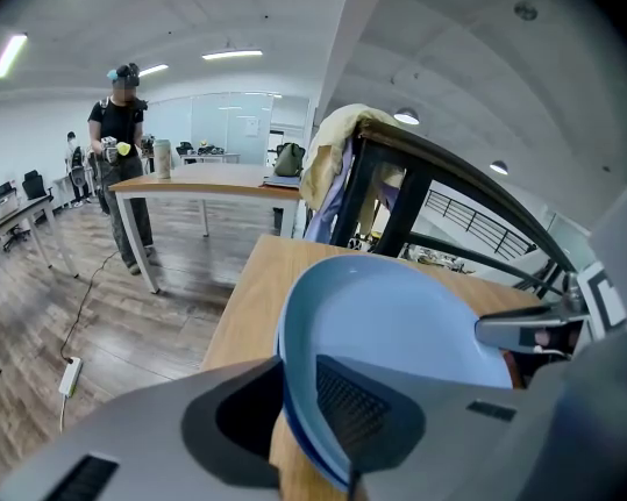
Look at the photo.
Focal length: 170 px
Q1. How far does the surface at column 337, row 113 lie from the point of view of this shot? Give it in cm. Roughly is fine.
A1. 37 cm, roughly.

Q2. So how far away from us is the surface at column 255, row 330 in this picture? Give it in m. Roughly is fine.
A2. It's 0.15 m away.

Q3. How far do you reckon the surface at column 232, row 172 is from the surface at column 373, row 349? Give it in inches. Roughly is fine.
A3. They're about 42 in apart.

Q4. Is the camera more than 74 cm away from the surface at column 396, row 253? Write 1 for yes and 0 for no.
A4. 0

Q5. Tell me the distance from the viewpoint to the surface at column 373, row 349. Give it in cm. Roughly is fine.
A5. It's 14 cm away.

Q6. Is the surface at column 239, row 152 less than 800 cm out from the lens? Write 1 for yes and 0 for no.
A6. 1

